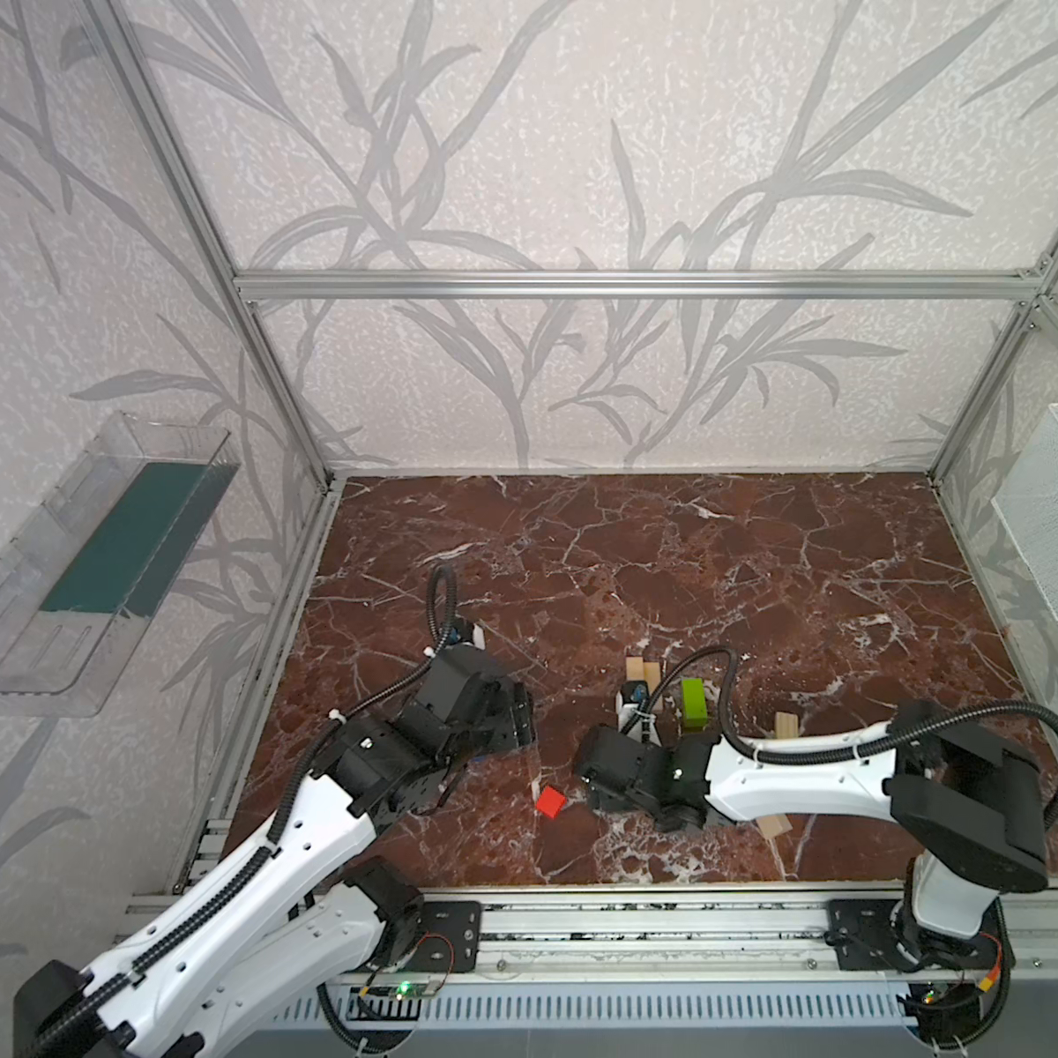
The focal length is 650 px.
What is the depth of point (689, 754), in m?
0.625
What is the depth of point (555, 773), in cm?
87.6
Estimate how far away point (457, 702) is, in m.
0.569
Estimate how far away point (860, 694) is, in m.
0.959
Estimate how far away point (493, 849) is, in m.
0.819
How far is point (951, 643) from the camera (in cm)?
101.0
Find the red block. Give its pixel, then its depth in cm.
(550, 800), 84.9 cm
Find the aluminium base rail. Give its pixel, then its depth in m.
(663, 937), 0.766 m
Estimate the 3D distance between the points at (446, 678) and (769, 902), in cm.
51.5
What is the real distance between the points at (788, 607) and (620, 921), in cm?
52.3
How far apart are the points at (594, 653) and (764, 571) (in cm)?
32.7
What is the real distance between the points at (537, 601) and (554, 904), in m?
0.436
